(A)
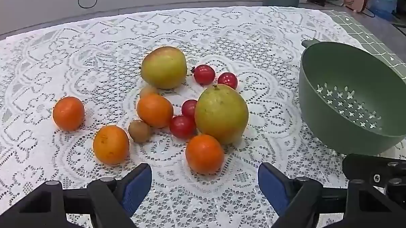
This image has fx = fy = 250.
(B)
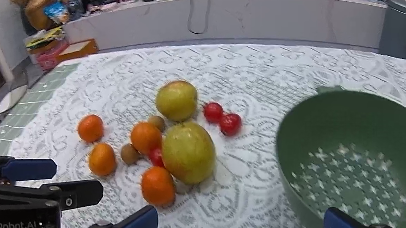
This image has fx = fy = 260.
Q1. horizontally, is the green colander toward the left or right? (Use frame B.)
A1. Right

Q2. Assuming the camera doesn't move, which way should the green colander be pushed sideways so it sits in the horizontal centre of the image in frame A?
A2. Left

